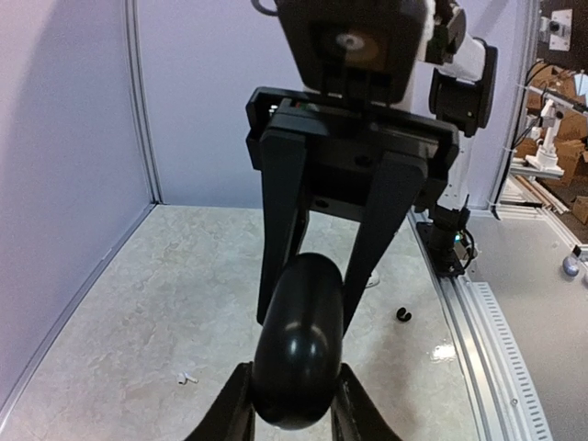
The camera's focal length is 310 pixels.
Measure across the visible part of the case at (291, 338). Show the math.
Physical size ~ 2.4 cm
Endpoints: (261, 331), (341, 351)
Apparent size = sqrt((341 - 261)**2 + (351 - 331)**2) = 82 px
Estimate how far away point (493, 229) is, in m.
0.74
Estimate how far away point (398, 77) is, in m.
0.08
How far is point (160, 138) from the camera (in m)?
0.82
